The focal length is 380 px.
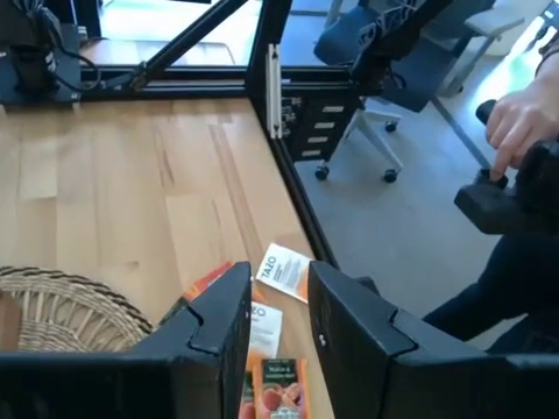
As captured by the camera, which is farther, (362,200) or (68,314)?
(362,200)

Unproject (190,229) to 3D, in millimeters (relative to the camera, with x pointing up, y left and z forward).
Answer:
(-28, 122, 508)

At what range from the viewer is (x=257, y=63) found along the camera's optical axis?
0.649 metres

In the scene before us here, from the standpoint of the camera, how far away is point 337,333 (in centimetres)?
8.4

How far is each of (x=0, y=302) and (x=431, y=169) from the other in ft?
6.608

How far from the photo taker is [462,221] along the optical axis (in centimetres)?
185.0

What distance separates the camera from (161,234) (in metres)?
0.493

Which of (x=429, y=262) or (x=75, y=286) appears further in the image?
(x=429, y=262)

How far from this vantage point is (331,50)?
1.482 m

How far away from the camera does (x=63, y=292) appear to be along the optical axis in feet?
1.351

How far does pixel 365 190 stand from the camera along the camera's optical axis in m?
1.810

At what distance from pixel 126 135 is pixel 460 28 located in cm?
150.3

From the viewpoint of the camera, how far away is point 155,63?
0.592 meters

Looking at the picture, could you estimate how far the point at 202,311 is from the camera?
2.83 inches

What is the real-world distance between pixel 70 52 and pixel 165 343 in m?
0.670

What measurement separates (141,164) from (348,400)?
528 mm

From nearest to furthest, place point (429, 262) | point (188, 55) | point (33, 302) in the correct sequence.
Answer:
1. point (33, 302)
2. point (188, 55)
3. point (429, 262)

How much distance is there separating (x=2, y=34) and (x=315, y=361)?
1.848 ft

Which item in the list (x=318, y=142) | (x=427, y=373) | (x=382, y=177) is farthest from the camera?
(x=382, y=177)

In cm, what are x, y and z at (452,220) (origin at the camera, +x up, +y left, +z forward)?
(-5.3, -80.7, 183.8)

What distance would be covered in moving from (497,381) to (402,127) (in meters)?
2.298

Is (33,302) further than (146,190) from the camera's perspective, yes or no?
No

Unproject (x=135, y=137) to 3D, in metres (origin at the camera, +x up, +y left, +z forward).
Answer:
(0.113, 0.227, 0.579)
